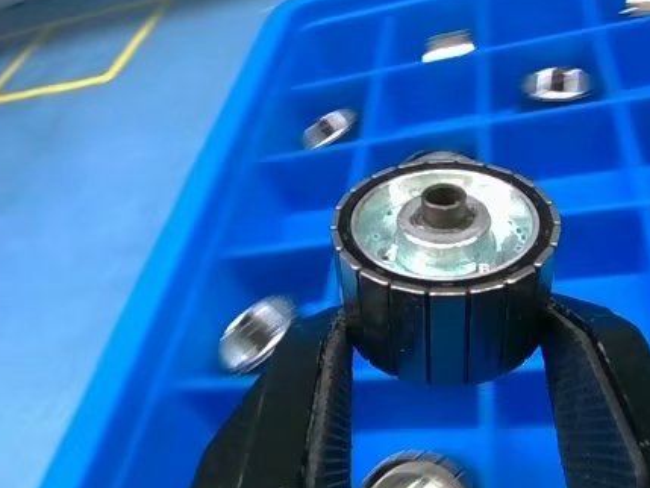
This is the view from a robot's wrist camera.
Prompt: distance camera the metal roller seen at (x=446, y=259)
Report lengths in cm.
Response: About 9.0 cm.

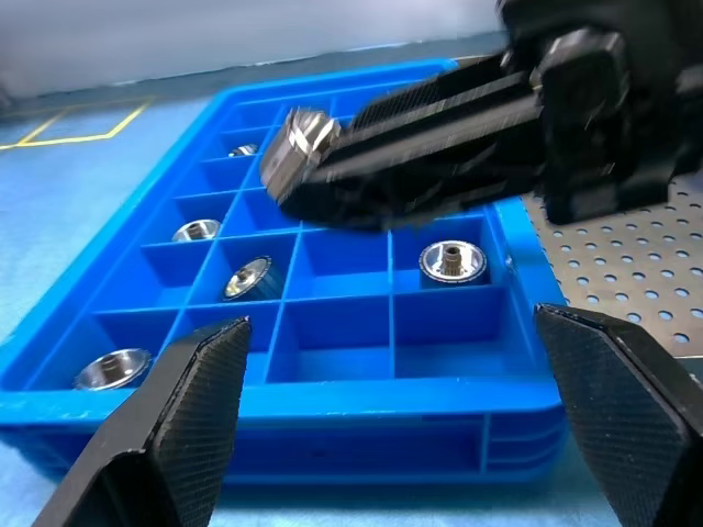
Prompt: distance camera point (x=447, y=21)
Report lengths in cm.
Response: About 62.2 cm.

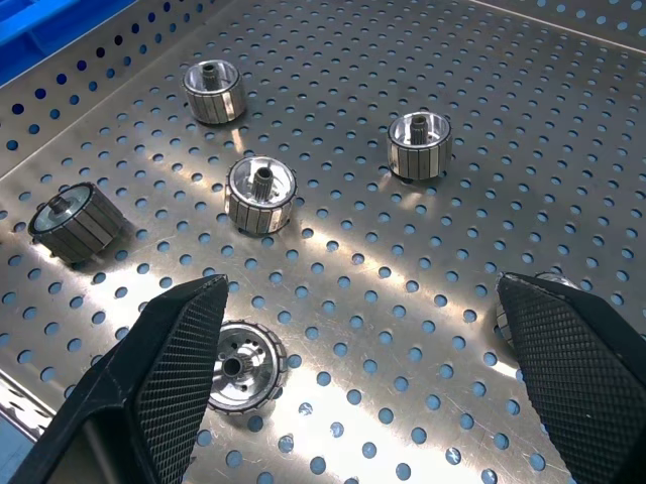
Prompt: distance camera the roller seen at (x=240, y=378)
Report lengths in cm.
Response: About 16.4 cm.

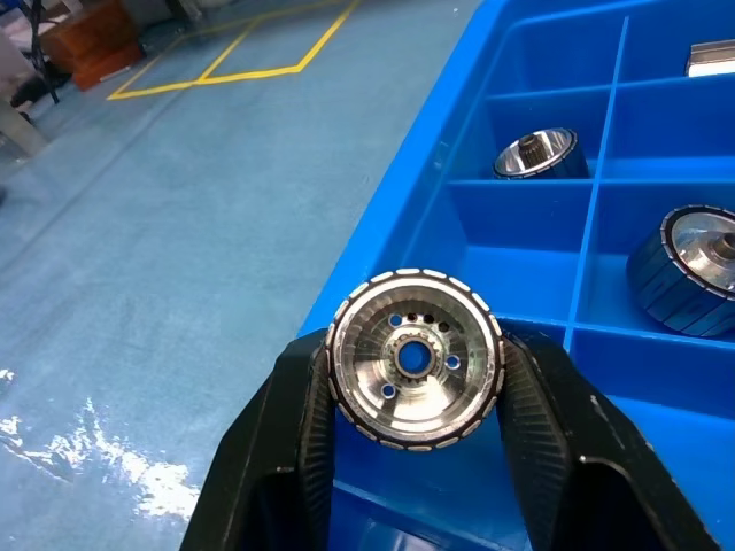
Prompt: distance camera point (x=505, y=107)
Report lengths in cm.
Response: About 19.5 cm.

